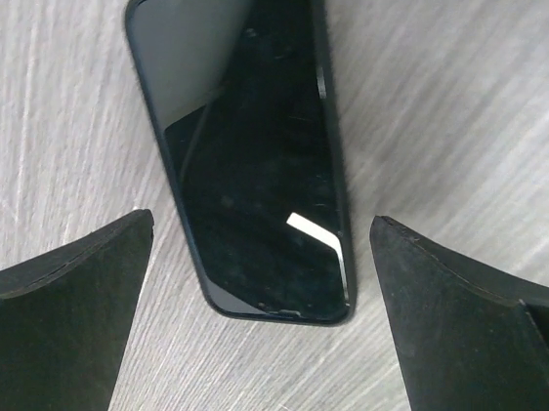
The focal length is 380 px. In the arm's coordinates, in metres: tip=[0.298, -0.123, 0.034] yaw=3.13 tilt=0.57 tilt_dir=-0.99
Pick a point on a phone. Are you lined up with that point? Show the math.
Phone: pixel (230, 45)
Where the gripper would land: (270, 208)
Gap right in the picture ≈ -0.015 m
Gap up in the picture ≈ 0.065 m
Picture right, in the arm's axes = (cos(yaw), sin(yaw)) = (cos(3.13), sin(3.13)) = (-1.000, 0.012)
Picture up, in the arm's axes = (-sin(yaw), cos(yaw)) = (-0.012, -1.000)
Move = gap right × picture right + gap up × picture up = -0.015 × (-1.000, 0.012) + 0.065 × (-0.012, -1.000) = (0.014, -0.065) m
Target = tip + move = (0.298, -0.123) + (0.014, -0.065) = (0.312, -0.188) m
Distance to move = √(0.014² + (-0.065)²) = 0.066 m
Lined up (within 0.02 m)? 0.066 ≥ 0.02, so no
